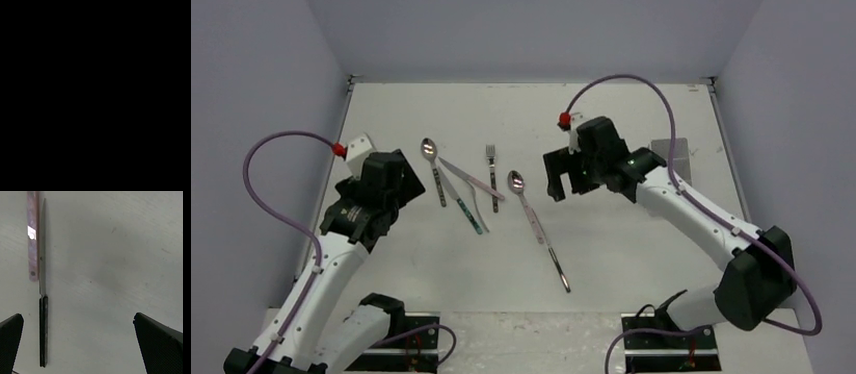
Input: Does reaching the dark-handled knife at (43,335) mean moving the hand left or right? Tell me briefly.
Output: Left.
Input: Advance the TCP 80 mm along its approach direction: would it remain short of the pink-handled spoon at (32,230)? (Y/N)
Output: Y.
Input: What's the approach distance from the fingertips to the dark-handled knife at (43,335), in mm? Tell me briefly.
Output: Around 40 mm forward.
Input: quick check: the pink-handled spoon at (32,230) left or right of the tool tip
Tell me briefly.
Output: Left!
